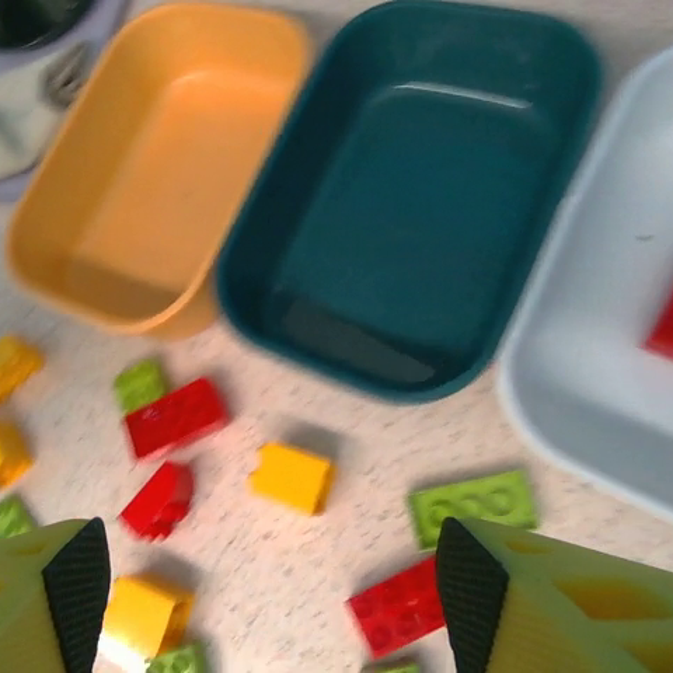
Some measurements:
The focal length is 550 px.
Q: Direction check: does moving the yellow-orange tray at (156, 153) to the teal tray at (415, 212) mean going left or right in the image?
A: Right
Q: which way from the white tray at (599, 351) is the gripper in the image, left or right?
A: Left
Q: In the photo, is the yellow-orange tray at (156, 153) right or left of the yellow brick at (290, 477)?
A: Left
